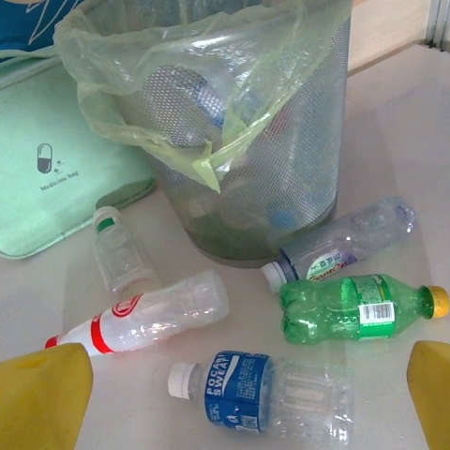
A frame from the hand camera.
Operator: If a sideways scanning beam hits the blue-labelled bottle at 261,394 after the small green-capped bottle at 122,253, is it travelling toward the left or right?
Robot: right
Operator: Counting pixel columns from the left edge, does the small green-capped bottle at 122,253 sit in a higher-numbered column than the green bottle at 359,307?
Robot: no
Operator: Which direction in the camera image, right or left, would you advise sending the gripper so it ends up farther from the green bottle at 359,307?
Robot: left
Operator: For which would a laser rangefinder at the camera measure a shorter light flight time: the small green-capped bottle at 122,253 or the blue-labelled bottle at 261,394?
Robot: the blue-labelled bottle
